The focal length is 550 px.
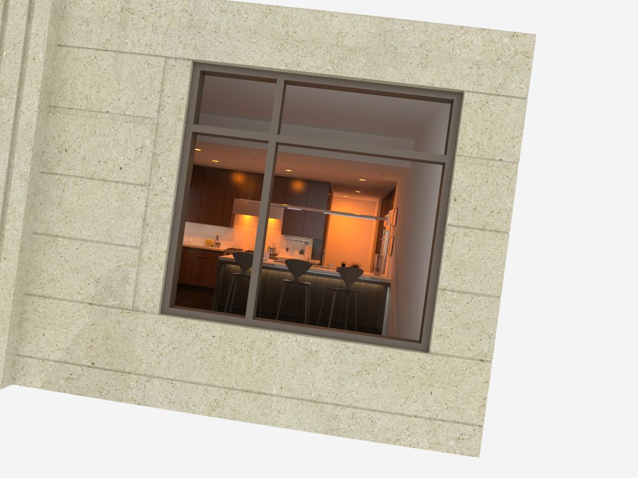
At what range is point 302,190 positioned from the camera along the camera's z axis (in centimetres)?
1159

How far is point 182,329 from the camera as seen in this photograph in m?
4.69

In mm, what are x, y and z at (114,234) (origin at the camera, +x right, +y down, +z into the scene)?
(-1753, -35, 4746)

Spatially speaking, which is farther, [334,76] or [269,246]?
[269,246]

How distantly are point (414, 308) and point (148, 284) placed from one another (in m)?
2.69

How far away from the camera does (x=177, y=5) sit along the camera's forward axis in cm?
471

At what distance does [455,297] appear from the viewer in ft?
15.0

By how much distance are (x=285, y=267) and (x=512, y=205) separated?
4646 millimetres

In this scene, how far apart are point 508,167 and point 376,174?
4.77 m

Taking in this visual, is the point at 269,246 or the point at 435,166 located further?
the point at 269,246

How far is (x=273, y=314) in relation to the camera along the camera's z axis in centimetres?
903

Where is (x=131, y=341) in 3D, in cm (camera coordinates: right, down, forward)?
(-160, 88, 473)

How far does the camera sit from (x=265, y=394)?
4654 millimetres

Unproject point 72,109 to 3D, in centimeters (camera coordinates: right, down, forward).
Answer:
(-214, -113, 480)

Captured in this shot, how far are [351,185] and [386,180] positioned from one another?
1.80m

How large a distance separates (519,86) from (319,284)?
5066 mm

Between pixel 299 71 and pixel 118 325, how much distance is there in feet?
8.75

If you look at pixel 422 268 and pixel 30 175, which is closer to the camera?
pixel 30 175

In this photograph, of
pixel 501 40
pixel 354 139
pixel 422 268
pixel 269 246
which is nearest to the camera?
pixel 501 40

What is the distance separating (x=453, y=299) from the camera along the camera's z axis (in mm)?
4562

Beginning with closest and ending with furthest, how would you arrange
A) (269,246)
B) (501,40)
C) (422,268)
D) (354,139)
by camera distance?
(501,40) < (422,268) < (354,139) < (269,246)

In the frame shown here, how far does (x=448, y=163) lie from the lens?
15.2ft

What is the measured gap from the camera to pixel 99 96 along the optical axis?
477cm
